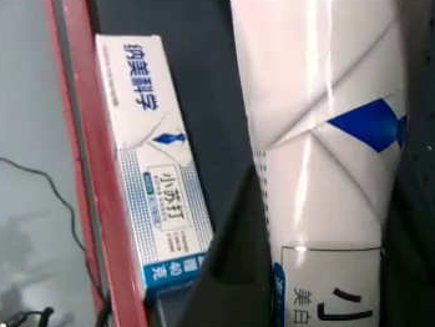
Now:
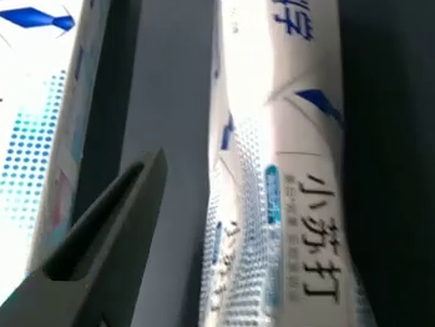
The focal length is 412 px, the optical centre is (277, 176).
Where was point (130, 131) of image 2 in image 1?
[213, 179]
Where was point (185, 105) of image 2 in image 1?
[232, 160]
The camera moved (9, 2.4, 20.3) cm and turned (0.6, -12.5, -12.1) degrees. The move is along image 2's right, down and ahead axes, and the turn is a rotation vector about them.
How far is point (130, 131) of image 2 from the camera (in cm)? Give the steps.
Match in image 1: (213, 179)
Lens distortion: small
Without the rotation = (213, 179) rotated by (-0.6, 12.5, 12.1) degrees = (303, 179)
Parallax in x = 303 - 130 = 173 px
Pixels from centre = 303 - 277 = 26 px
Depth = (focal length * move right - pixels from centre * move ahead) / parallax = (412 * 9 - 26 * 20.3) / 173 = (3708 - 527.8) / 173 = 3180.2 / 173 = 18.4 cm
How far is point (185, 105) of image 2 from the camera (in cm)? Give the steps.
Match in image 1: (232, 160)
Lens distortion: small
Without the rotation = (232, 160) rotated by (-0.6, 12.5, 12.1) degrees = (325, 165)
Parallax in x = 325 - 185 = 140 px
Pixels from centre = 325 - 277 = 48 px
Depth = (focal length * move right - pixels from centre * move ahead) / parallax = (412 * 9 - 48 * 20.3) / 140 = (3708 - 974.4) / 140 = 2733.6 / 140 = 19.5 cm
